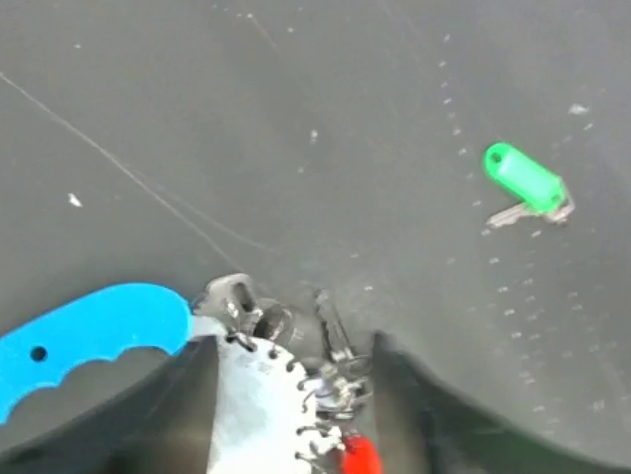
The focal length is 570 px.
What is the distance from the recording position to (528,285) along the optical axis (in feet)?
0.976

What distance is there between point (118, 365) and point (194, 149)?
0.101m

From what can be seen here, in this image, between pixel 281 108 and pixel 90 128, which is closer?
pixel 90 128

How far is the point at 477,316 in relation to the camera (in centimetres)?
28.5

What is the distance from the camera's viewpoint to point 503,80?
320mm

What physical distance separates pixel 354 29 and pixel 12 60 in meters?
0.162

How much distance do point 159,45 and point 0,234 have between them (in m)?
0.110

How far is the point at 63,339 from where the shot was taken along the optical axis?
21.8 cm

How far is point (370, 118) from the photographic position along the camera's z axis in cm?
28.9

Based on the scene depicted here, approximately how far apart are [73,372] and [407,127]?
0.196 meters

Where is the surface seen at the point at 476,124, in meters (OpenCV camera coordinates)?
(0.084, -0.059, 0.308)

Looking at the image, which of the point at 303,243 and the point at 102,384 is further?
the point at 303,243

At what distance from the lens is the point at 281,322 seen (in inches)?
9.96

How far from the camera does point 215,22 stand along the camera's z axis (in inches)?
10.80

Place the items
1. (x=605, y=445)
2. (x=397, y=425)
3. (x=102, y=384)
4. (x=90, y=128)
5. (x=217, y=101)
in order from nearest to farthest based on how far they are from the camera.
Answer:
(x=397, y=425) < (x=102, y=384) < (x=90, y=128) < (x=217, y=101) < (x=605, y=445)

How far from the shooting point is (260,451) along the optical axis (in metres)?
0.233

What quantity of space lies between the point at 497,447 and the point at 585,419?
0.252 m

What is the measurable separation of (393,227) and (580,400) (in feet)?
0.439

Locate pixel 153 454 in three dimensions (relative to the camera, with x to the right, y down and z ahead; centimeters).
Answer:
(-2.4, 3.2, 8.1)

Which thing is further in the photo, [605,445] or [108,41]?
[605,445]

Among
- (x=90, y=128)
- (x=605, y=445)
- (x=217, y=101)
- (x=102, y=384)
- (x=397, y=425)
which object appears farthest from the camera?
(x=605, y=445)

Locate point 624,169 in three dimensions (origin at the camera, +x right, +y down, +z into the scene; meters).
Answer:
(0.176, -0.038, 0.334)

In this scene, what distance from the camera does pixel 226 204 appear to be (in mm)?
256
